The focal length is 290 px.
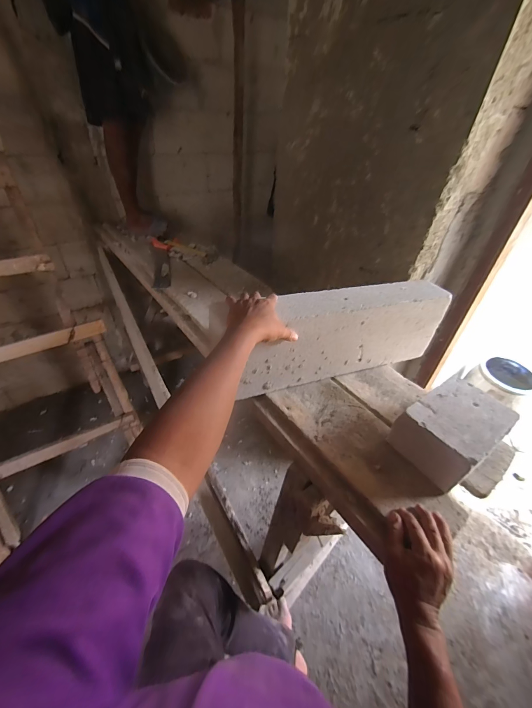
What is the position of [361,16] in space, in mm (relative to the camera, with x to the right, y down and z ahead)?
(234, -830, 716)

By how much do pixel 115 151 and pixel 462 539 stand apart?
228.5 centimetres

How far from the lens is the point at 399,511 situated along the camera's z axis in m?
0.476

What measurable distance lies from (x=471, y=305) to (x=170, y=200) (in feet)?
5.289

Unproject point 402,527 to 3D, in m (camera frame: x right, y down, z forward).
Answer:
(0.210, 0.268, 0.449)

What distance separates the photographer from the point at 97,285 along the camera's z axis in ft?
5.525

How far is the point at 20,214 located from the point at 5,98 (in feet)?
1.737

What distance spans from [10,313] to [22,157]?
775mm

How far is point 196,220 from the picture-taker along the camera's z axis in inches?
71.95

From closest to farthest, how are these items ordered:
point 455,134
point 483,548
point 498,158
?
point 455,134
point 498,158
point 483,548

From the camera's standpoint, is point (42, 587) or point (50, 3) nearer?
point (42, 587)

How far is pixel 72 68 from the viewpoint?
1086 millimetres

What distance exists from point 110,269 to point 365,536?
1420mm

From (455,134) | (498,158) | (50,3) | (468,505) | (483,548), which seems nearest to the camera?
(455,134)

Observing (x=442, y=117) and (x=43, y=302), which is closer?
(x=442, y=117)

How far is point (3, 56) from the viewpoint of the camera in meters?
1.012

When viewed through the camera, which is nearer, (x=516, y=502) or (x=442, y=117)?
(x=442, y=117)

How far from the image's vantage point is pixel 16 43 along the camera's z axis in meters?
1.000

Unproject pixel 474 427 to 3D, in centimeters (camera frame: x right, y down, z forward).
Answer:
(36.9, 13.0, 51.6)

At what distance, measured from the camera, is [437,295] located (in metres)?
0.704

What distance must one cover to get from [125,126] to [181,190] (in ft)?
1.920

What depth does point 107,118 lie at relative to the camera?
1.077 m

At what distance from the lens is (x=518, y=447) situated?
185.9cm
